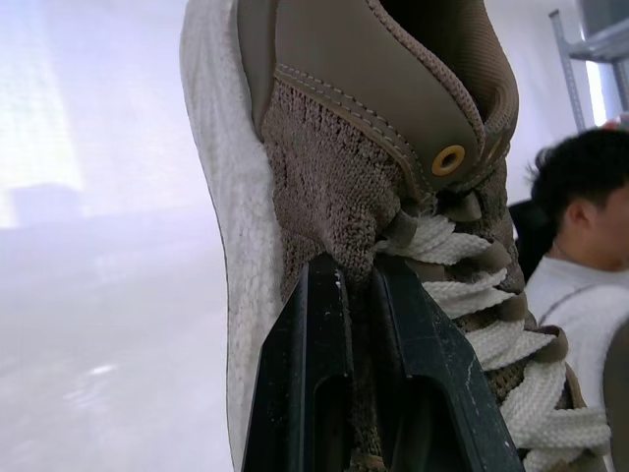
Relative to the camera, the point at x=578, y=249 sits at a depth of 84.1 cm.
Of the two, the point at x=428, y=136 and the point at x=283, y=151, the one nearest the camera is the point at x=428, y=136.
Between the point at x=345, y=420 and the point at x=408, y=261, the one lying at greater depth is the point at x=408, y=261.
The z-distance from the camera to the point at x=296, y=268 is 9.8 cm.
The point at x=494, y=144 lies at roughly 9.2 cm from the camera.
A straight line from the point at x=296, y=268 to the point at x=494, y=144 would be 5.7 cm long.
